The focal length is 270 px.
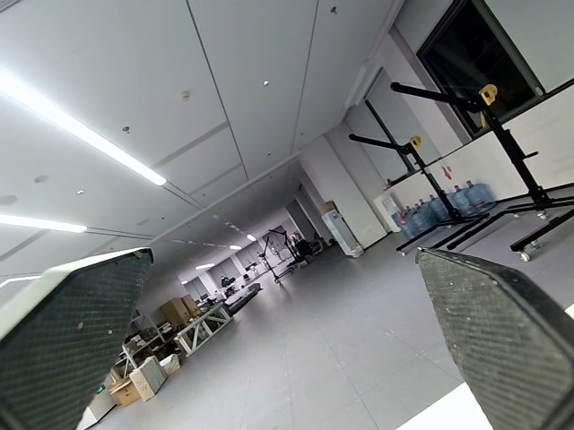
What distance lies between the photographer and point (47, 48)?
4.871ft

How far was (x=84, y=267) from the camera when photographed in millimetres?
63

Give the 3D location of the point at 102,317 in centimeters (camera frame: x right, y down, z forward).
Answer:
(-4.8, 2.2, 7.1)

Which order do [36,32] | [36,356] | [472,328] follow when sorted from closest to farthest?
[36,356] → [472,328] → [36,32]

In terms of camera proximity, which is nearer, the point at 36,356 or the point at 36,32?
the point at 36,356

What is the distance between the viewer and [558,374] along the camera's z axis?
0.050 m

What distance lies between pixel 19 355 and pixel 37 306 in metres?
0.012

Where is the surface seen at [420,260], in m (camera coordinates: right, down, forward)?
(0.047, 0.009, 0.096)

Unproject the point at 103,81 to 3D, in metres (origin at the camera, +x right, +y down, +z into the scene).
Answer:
(-1.257, -1.048, 1.868)

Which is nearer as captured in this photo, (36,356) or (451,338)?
(36,356)

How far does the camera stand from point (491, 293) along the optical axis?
0.065 metres

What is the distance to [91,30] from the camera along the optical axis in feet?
5.034

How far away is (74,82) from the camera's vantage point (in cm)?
176.0

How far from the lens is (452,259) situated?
0.260 feet

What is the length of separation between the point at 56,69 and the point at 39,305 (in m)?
2.294

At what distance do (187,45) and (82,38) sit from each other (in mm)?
664

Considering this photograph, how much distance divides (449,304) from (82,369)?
9.9cm

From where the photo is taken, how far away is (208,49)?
2076 millimetres

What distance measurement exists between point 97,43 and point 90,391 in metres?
2.225

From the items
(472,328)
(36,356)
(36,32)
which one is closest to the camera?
(36,356)

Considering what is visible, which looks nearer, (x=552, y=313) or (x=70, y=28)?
(x=552, y=313)

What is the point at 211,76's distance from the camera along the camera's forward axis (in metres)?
2.330
